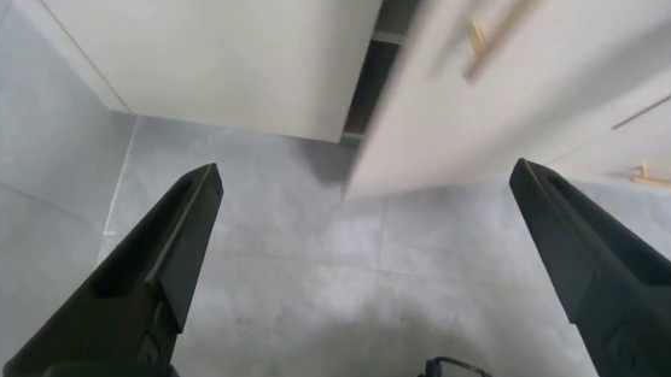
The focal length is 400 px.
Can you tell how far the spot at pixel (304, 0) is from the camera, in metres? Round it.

about 0.39 m

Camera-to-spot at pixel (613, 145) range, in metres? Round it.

about 0.59 m

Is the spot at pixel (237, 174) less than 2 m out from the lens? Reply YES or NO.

YES

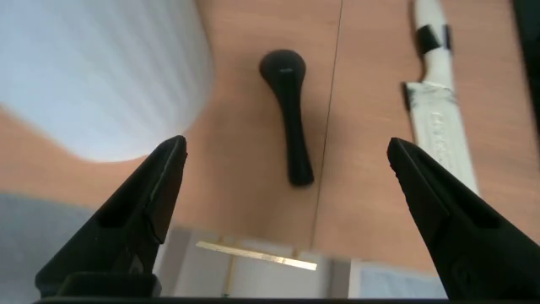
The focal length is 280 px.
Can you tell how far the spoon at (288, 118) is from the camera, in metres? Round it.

about 0.25 m

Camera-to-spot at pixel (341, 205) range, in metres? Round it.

about 0.22 m

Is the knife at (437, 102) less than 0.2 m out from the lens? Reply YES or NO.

NO

